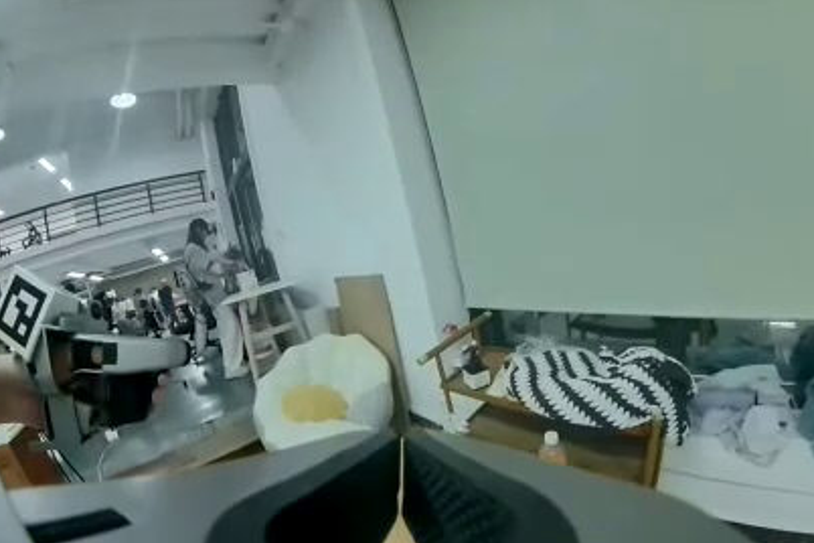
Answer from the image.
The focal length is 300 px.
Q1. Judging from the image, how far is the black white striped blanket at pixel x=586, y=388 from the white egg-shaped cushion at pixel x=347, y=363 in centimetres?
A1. About 149.6 centimetres

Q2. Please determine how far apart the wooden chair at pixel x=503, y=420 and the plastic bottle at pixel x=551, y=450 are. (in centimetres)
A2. About 48.5 centimetres

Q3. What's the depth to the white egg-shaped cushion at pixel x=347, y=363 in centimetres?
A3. About 188.5 centimetres

